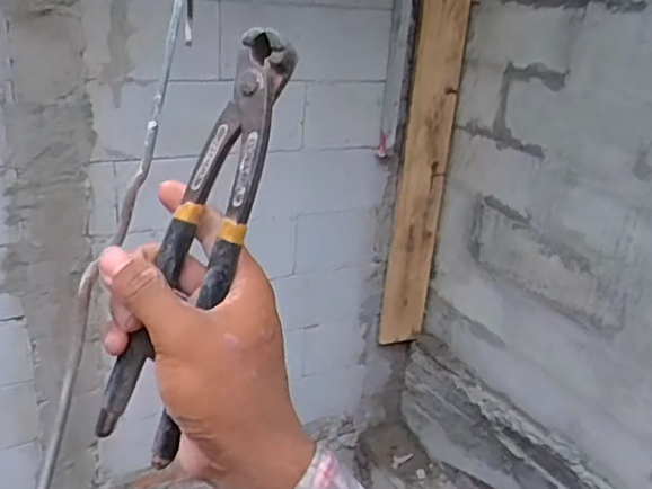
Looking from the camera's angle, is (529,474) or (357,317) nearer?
(529,474)

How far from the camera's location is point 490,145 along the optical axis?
7.637 ft

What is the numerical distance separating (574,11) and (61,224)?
1.679 metres

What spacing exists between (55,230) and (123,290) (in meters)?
1.589

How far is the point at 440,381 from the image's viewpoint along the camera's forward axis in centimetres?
251.3

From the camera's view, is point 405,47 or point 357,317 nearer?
point 405,47

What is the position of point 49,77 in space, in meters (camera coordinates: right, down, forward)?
(-0.701, -0.424, 1.632)

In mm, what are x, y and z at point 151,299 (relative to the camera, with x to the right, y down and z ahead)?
(-79, 25, 292)

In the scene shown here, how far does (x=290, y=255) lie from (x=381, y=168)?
45.9 cm

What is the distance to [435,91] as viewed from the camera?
2.387 metres

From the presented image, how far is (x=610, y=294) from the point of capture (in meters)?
1.804

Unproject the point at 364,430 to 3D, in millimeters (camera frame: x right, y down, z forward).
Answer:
(163, 784, 2707)

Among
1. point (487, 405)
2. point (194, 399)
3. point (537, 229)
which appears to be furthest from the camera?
point (487, 405)

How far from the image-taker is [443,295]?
8.335 ft

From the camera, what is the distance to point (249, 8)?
1991mm

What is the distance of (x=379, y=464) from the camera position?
262.2cm

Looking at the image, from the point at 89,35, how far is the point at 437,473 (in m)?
1.974

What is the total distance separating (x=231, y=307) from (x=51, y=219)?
1602 mm

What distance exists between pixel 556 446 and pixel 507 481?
255 millimetres

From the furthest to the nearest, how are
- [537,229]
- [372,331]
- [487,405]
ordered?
[372,331] → [487,405] → [537,229]

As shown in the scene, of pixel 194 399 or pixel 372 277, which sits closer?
pixel 194 399

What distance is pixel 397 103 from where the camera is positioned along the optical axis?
89.39 inches

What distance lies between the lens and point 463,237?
2438mm
